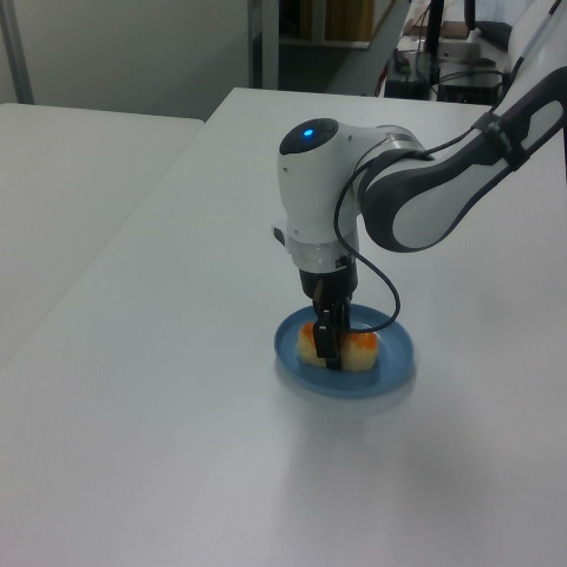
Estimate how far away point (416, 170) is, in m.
0.764
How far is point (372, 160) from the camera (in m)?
0.817
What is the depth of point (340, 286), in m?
0.922
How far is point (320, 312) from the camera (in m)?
0.950
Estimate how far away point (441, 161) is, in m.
0.758
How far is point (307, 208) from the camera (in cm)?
84.3
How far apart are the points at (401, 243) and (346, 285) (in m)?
0.156
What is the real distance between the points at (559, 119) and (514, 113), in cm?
5.1
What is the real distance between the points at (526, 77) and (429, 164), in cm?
12.6
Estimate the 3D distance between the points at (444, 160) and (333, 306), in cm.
26.0
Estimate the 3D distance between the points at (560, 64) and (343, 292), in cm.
35.5
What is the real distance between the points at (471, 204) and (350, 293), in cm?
21.3
